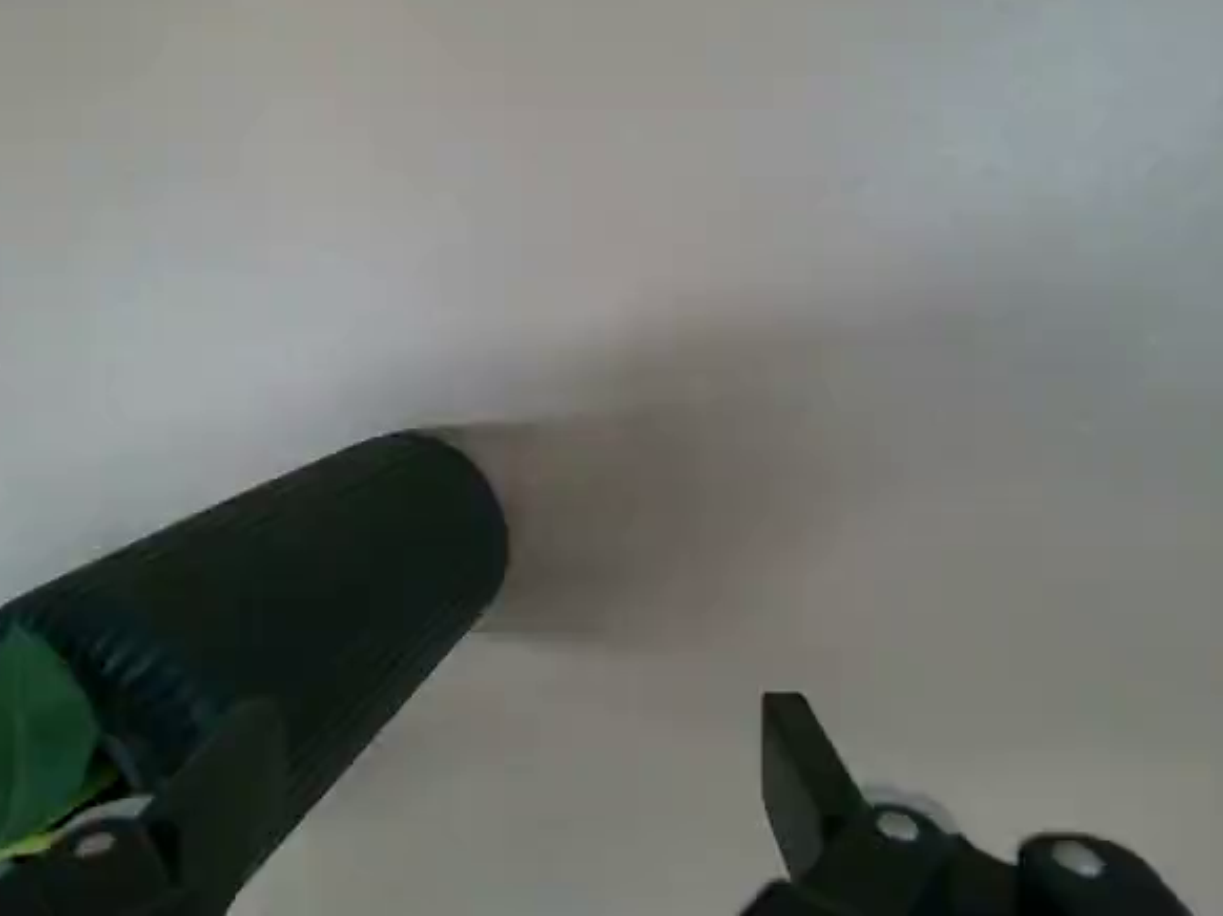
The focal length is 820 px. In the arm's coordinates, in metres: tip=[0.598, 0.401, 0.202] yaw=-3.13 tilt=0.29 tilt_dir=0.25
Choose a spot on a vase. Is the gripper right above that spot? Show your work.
Vase: at (299, 593)
Spot straight below the gripper: (682, 466)
Gap right in the image ≈ -0.091 m
Gap up in the image ≈ -0.011 m
Image right, in the arm's axes = (cos(yaw), sin(yaw)) = (cos(-3.13), sin(-3.13)) = (-1.000, -0.012)
Image up, in the arm's axes = (-sin(yaw), cos(yaw)) = (0.012, -1.000)
Move = gap right × image right + gap up × image up = -0.091 × (-1.000, -0.012) + (-0.011) × (0.012, -1.000) = (0.091, 0.012) m
Goal = tip + move = (0.598, 0.401) + (0.091, 0.012) = (0.689, 0.413) m
Distance to move = √(0.091² + 0.012²) = 0.092 m
Lined up (within 0.02 m)? 0.092 ≥ 0.02, so no
